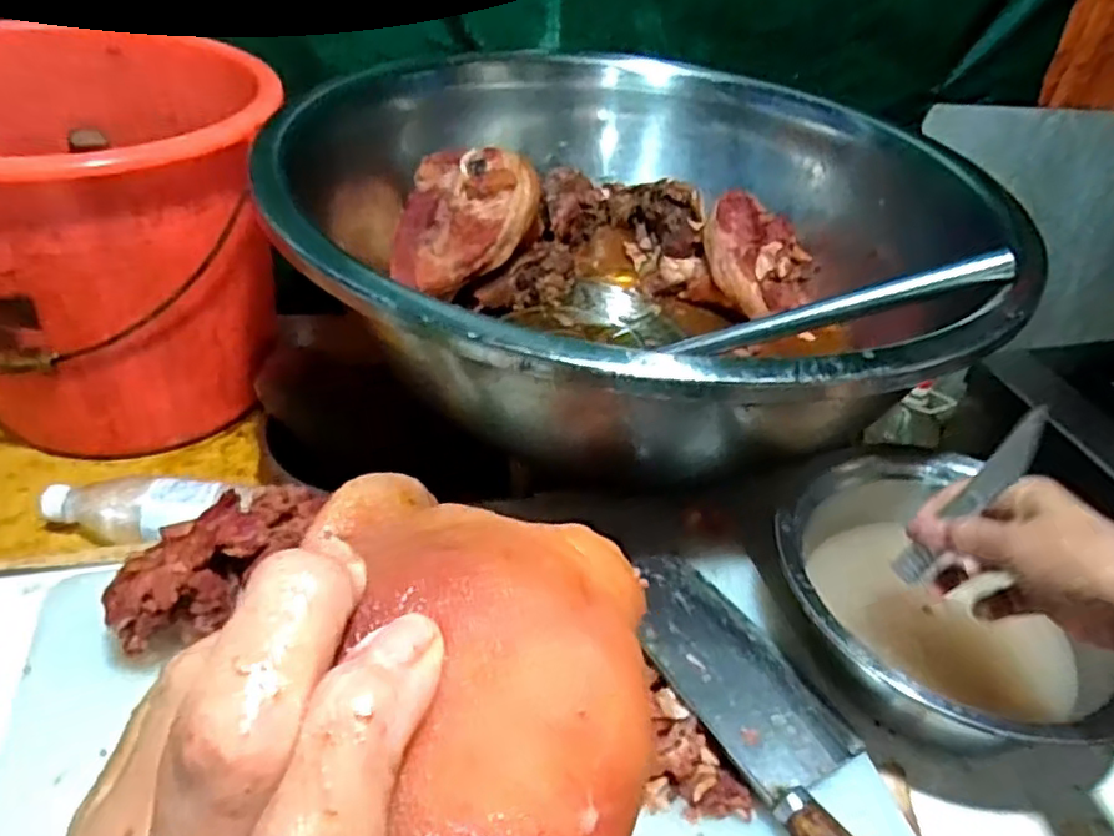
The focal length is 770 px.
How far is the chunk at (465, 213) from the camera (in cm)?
76.9
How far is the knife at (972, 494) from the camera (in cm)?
46.2
